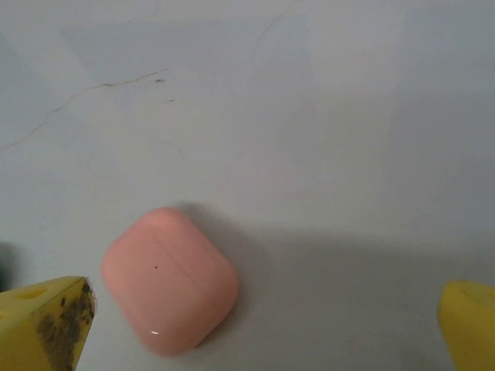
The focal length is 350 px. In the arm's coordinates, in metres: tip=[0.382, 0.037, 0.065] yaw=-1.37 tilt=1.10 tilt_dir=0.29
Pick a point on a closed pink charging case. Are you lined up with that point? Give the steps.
Closed pink charging case: pixel (170, 280)
Going straight down, the gripper lands at: (288, 335)
Error right in the image ≈ -0.043 m
Error up in the image ≈ 0.017 m
Image right, in the arm's axes = (cos(yaw), sin(yaw)) = (cos(-1.37), sin(-1.37)) = (0.199, -0.980)
Image up, in the arm's axes = (-sin(yaw), cos(yaw)) = (0.980, 0.199)
Move = error right × image right + error up × image up = -0.043 × (0.199, -0.980) + 0.017 × (0.980, 0.199) = (0.008, 0.046) m
Goal = tip + move = (0.382, 0.037) + (0.008, 0.046) = (0.390, 0.083) m
Length of the move = √(0.008² + 0.046²) = 0.047 m
Lined up (within 0.02 m)? 0.047 ≥ 0.02, so no
